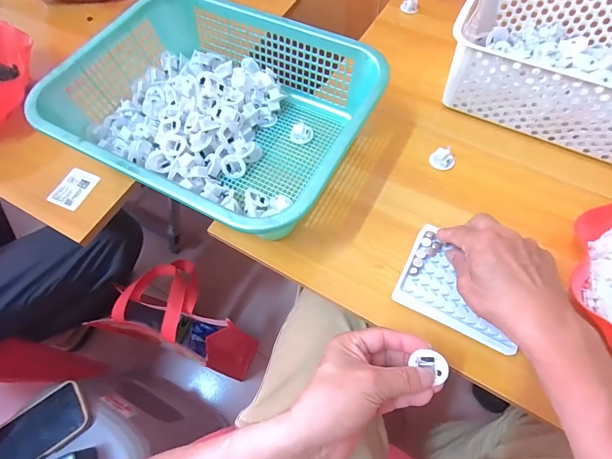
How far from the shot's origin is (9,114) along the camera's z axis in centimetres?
53.0

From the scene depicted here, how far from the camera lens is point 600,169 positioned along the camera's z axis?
45.6 centimetres

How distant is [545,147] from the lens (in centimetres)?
46.7

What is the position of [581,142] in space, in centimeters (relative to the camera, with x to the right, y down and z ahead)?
(36.6, -11.6, 44.1)

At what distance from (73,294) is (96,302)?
0.078 m

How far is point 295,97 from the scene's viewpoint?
0.517m

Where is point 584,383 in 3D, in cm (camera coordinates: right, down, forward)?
(20.0, 11.1, 23.8)

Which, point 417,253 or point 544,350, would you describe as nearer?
point 544,350

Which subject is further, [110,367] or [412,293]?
[110,367]

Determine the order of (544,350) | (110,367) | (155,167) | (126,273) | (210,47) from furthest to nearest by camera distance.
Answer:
(110,367) > (126,273) > (210,47) > (155,167) > (544,350)

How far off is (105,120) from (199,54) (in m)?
0.174

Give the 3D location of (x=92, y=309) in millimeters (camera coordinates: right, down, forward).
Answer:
(-425, 159, 669)

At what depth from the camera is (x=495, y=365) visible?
341mm

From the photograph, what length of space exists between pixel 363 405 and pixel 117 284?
0.546 metres

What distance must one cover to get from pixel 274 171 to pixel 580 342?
1.221ft

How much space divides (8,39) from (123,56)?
24.3cm

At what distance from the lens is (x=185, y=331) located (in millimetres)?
867

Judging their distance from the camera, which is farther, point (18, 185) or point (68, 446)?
point (18, 185)

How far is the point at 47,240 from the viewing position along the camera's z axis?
1.783 feet

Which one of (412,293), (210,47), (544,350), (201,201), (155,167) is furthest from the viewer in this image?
(210,47)

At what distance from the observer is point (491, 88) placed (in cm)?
44.5

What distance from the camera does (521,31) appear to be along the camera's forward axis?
0.506 metres

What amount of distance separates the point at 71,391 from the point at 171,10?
61.3cm
